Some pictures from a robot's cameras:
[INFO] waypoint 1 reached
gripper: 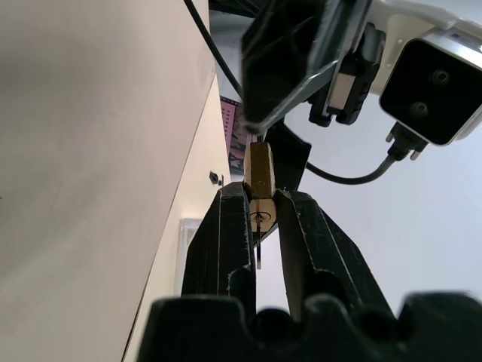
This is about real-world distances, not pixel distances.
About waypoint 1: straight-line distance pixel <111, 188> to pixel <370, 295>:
9 inches
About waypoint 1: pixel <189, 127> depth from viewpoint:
19 inches
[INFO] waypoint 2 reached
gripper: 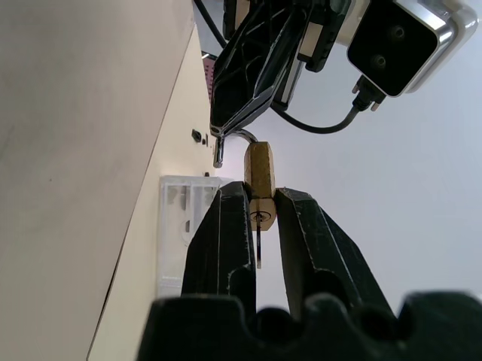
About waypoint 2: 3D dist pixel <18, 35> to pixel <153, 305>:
7 inches
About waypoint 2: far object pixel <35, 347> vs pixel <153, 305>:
pixel <35, 347>
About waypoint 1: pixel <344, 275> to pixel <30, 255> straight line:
7 inches
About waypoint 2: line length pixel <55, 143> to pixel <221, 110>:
6 inches
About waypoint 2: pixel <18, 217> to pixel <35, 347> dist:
3 inches
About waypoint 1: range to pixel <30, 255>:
6 inches
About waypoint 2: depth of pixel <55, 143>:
8 inches
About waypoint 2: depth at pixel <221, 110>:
4 inches
